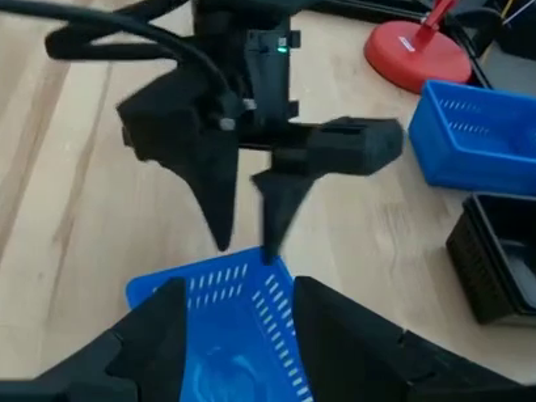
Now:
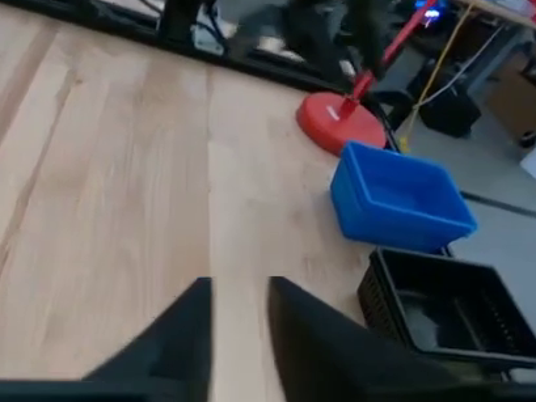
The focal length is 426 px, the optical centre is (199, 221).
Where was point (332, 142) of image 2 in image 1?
[408, 78]
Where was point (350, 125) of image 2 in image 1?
[428, 56]
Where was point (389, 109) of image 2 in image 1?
[473, 33]
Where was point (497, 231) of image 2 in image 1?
out of view
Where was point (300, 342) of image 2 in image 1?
on the gripper
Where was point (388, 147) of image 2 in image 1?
[475, 79]
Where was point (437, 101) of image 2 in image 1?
[517, 19]
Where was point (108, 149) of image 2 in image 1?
hidden
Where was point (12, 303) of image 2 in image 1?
[82, 271]
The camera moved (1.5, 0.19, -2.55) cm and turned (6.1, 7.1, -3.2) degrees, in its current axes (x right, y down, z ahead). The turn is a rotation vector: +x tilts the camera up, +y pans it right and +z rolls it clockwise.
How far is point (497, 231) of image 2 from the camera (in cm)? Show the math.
Same point in image 1: out of view, so can't triangulate
Estimated depth ≈ 221.6 cm
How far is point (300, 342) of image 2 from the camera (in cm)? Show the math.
Same point in image 1: it moves with the camera, so can't triangulate
Estimated depth ≈ 8.4 cm
